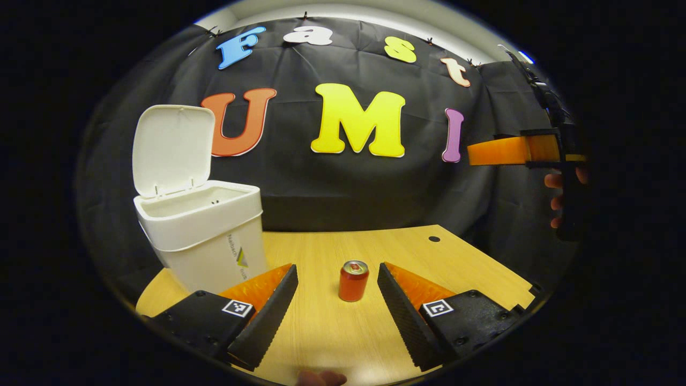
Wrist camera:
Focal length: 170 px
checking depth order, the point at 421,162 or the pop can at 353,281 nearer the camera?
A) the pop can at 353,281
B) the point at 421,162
A
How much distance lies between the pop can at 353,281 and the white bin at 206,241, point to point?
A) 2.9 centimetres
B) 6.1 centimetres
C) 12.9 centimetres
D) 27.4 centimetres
D
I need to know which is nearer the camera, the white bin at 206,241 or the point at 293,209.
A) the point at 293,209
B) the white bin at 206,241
B
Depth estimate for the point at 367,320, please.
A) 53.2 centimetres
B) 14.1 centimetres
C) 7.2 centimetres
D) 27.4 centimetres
D
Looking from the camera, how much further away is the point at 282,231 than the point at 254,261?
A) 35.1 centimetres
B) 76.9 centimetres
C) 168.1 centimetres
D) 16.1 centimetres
A
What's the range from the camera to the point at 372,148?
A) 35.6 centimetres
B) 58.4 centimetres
B
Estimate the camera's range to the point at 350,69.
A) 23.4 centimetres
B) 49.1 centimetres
B
